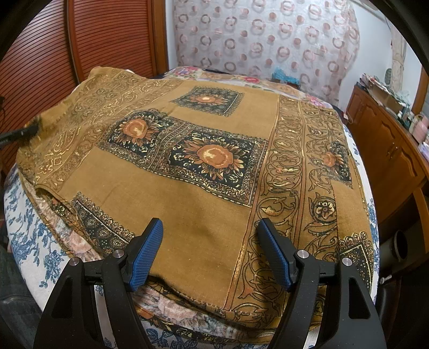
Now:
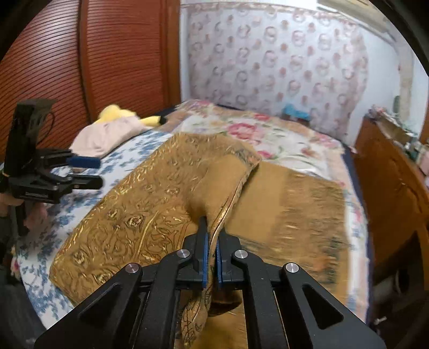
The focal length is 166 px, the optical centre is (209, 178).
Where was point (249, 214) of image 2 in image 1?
[247, 121]
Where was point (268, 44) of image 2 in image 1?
[256, 13]
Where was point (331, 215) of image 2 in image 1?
[328, 127]
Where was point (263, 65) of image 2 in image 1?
[251, 33]
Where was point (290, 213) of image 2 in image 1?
[287, 121]
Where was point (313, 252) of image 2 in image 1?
[318, 151]
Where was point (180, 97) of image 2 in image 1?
[167, 66]
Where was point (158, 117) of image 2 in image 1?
hidden
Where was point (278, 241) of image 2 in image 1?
[281, 138]
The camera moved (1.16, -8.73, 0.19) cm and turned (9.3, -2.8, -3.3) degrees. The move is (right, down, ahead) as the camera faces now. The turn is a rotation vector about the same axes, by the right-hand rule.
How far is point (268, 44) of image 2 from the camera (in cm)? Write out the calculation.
Match in image 1: (256, 13)
Lens distortion: too large to triangulate
Depth ~ 132.6 cm
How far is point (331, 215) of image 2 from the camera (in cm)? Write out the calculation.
Match in image 1: (328, 127)
Lens distortion: too large to triangulate
Depth ~ 18.9 cm
